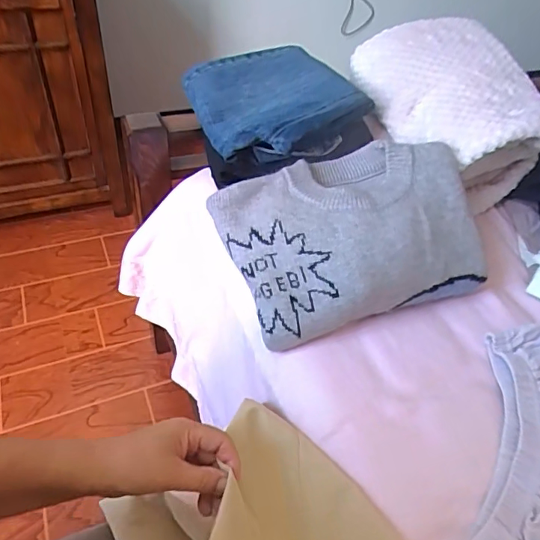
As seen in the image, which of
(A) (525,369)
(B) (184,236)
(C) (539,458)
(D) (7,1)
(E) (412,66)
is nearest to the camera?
(C) (539,458)

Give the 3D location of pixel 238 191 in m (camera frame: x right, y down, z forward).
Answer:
(-0.038, -0.097, 0.594)

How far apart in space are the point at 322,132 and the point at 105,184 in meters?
1.10

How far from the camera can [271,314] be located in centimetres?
54.3

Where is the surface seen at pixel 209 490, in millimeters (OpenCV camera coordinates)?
(-51, 184, 402)

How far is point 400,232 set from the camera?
1.822 feet

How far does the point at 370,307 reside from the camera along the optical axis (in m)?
0.56

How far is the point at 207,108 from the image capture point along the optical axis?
28.12 inches

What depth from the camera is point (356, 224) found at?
557mm

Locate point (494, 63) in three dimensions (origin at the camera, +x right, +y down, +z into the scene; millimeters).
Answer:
(316, -292, 679)

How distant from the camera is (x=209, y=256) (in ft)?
2.79

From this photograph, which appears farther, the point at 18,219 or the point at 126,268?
the point at 18,219

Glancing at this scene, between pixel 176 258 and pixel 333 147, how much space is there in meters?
0.36

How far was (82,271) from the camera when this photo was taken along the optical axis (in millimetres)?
1454

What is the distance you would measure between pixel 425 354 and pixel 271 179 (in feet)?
0.92

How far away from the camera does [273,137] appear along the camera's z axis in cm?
61.4

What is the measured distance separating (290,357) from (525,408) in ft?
0.83

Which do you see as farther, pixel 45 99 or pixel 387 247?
pixel 45 99

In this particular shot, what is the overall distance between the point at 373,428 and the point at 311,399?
0.233 ft

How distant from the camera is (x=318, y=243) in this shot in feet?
1.80

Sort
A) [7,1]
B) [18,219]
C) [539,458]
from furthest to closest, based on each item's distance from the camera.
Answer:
[18,219] → [7,1] → [539,458]

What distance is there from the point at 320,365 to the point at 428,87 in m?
0.43

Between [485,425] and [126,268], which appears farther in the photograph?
[126,268]
